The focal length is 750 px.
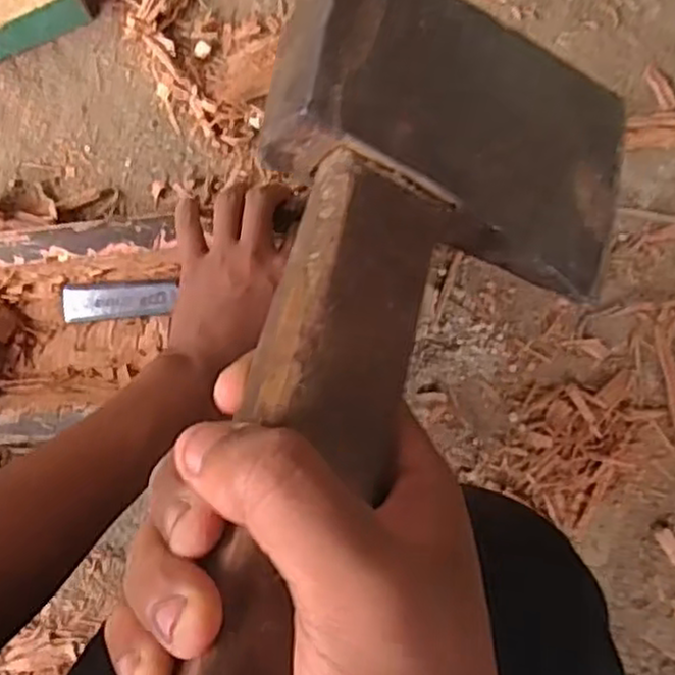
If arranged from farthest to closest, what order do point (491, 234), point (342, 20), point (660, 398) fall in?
1. point (660, 398)
2. point (491, 234)
3. point (342, 20)

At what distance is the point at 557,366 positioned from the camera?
531 millimetres

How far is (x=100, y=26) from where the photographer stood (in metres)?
0.527

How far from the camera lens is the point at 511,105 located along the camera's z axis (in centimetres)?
21.6

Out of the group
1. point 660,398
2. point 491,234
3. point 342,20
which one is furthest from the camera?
point 660,398

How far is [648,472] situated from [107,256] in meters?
0.389

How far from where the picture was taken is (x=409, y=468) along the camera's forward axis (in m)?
0.180

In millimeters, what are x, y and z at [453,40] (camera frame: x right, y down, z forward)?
(28, -76, 205)

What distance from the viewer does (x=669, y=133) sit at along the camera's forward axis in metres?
0.531

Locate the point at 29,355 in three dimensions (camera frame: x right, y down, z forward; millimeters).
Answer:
(-218, 13, 504)

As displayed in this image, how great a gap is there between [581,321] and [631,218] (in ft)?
0.240

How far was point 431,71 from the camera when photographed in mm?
199

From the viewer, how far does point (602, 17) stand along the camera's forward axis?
540 millimetres

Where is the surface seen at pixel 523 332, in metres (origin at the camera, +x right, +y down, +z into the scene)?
(0.122, -0.001, 0.532)

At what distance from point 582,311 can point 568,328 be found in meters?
0.014

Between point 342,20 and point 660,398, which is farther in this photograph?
point 660,398

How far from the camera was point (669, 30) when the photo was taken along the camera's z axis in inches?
21.35

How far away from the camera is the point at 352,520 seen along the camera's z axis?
0.453 feet

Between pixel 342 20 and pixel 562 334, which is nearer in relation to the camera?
pixel 342 20

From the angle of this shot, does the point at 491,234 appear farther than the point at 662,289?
No

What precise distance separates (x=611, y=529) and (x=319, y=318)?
433 millimetres

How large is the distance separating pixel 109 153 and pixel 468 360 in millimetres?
294

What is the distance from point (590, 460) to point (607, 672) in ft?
0.971
